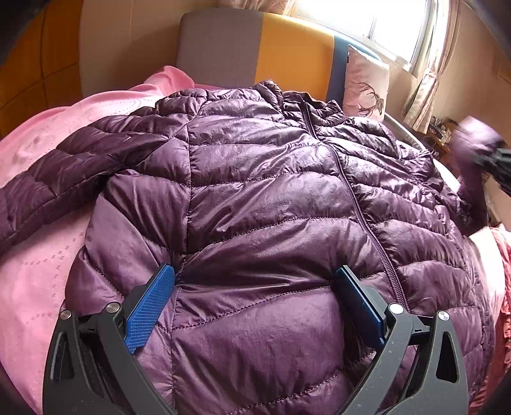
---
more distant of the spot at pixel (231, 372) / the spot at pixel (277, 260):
The spot at pixel (277, 260)
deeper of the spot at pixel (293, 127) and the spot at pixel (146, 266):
The spot at pixel (293, 127)
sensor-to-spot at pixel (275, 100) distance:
275 millimetres
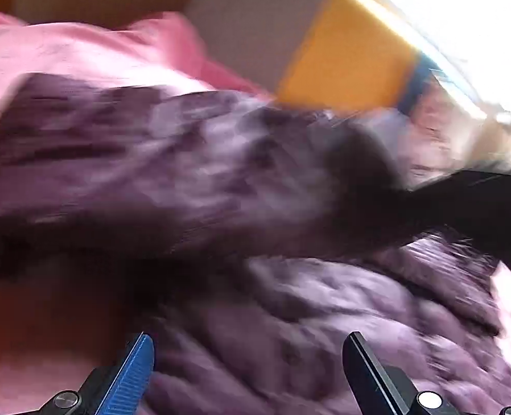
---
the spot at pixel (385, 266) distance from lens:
253 millimetres
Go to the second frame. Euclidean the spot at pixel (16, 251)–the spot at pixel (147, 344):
93 millimetres
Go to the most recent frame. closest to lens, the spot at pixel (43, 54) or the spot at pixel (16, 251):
The spot at pixel (16, 251)
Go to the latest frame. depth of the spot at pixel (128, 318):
138 millimetres
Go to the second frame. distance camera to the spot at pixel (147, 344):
102 millimetres
